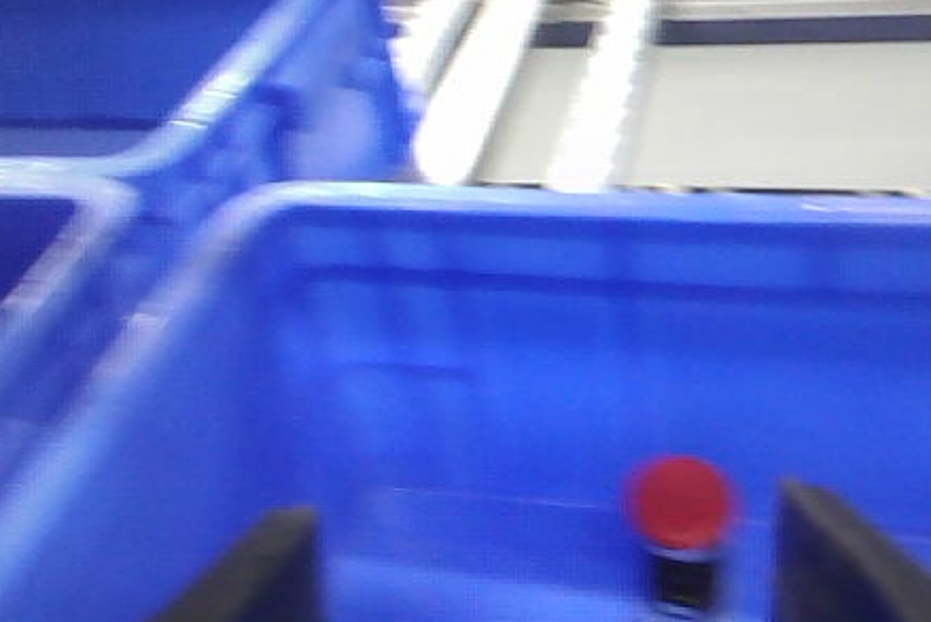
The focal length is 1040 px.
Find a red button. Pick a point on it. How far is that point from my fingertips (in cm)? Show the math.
Where the fingertips would meet: at (550, 574), depth ~ 11.7 cm
Red button: at (683, 504), depth ~ 36.8 cm
Ahead = object depth - fingertip depth = 36.8 - 11.7 = 25.1 cm
Right of the fingertips ~ 5.4 cm
Down from the fingertips ~ 4.4 cm
Total distance = sqrt(ahead**2 + right**2 + down**2) = sqrt(25.1**2 + 5.4**2 + 4.4**2) = 26.0 cm
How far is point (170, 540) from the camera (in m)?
0.334
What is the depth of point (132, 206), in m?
0.427
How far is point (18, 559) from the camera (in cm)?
27.8
